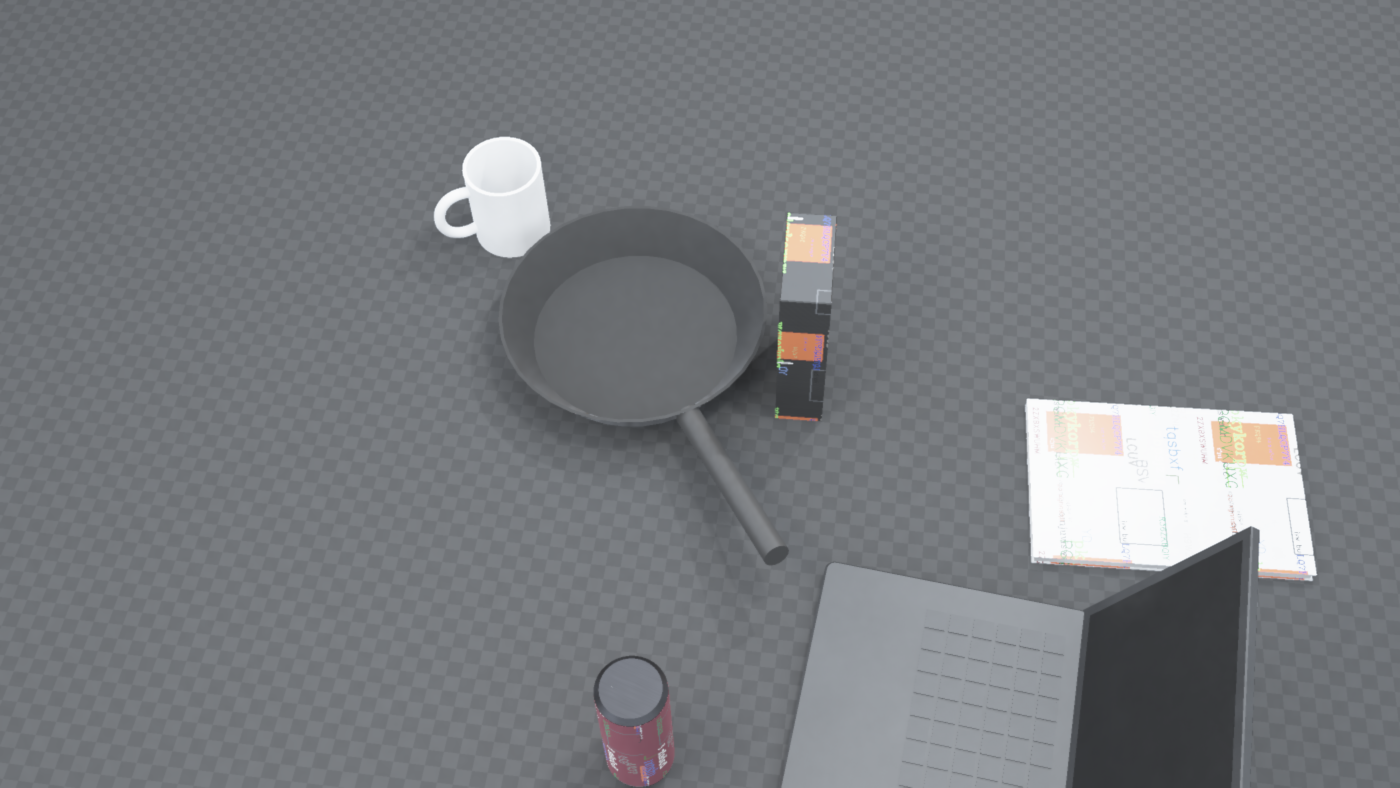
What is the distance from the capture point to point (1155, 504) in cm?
129.2

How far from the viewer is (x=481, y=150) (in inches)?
56.28

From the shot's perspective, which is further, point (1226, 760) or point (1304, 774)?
point (1304, 774)

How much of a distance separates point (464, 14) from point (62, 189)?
44.8cm

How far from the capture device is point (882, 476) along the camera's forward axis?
1325 mm

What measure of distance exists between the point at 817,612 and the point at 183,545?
53.7 centimetres

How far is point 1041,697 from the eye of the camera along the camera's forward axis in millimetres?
1199

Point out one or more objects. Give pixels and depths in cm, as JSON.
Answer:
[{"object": "can", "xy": [635, 720], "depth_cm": 106.9}, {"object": "pan", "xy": [642, 330], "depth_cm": 141.1}]

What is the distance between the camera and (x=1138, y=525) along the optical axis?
1282mm

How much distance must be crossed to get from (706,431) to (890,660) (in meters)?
0.243

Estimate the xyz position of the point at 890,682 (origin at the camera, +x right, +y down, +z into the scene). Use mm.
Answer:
(150, 227, 1209)

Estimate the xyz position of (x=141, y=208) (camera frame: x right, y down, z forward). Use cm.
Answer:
(-54.8, -18.2, 150.9)

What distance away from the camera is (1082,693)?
3.906 ft

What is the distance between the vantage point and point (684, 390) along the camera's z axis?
1373 mm

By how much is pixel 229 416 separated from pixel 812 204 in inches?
22.83

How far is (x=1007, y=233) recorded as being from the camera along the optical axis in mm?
1470

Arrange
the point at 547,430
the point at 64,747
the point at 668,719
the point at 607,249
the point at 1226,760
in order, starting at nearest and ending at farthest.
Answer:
the point at 1226,760, the point at 668,719, the point at 64,747, the point at 547,430, the point at 607,249

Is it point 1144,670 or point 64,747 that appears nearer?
point 1144,670
